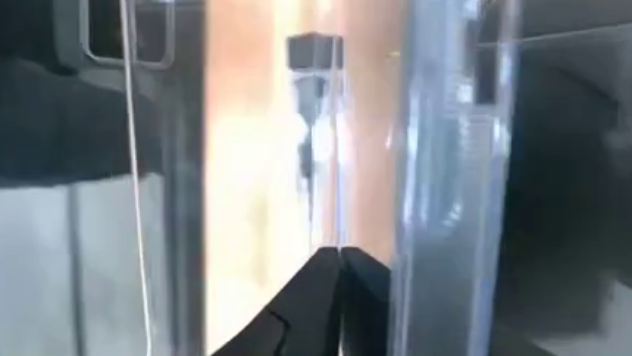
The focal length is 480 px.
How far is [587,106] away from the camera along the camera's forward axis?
13.6cm

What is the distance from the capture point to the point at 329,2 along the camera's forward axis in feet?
0.621

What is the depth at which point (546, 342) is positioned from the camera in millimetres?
146

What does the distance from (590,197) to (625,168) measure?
0.040 feet

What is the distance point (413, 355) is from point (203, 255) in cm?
20.4

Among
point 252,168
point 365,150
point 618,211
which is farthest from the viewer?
point 252,168

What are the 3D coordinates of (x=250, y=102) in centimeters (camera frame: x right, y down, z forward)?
(-3.0, -3.4, 21.6)

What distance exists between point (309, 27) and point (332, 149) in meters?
0.051

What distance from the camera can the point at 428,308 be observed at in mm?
60

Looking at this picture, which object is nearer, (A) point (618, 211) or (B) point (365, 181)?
(A) point (618, 211)

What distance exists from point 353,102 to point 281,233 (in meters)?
0.068

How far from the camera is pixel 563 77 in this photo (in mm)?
138

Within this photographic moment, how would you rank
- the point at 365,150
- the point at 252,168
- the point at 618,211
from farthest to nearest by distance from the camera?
the point at 252,168
the point at 365,150
the point at 618,211

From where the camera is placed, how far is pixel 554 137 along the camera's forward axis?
0.463 ft

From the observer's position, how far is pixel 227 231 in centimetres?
23.5

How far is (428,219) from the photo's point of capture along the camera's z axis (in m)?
0.059

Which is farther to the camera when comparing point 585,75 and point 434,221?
point 585,75

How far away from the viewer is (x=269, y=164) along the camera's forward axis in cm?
21.3

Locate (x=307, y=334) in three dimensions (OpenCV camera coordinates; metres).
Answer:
(-0.001, 0.021, 0.063)

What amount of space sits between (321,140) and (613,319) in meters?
0.119

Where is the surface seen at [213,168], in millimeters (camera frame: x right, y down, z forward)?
(-51, -5, 235)

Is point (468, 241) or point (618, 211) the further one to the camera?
point (618, 211)
